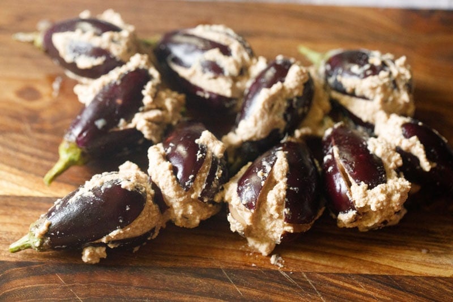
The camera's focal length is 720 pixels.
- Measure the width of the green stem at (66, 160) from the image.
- 1.5 centimetres.
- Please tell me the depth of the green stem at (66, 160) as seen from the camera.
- 45.1 centimetres.
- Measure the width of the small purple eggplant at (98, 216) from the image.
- 4.0 centimetres.
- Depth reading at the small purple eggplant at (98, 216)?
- 41.1 centimetres.
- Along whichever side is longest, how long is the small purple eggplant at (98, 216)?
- 8.9 centimetres.
